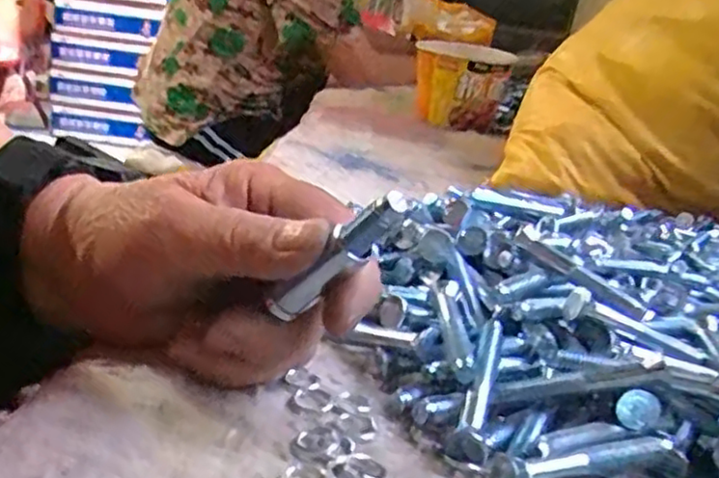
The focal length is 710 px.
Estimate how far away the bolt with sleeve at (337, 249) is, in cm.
20.3
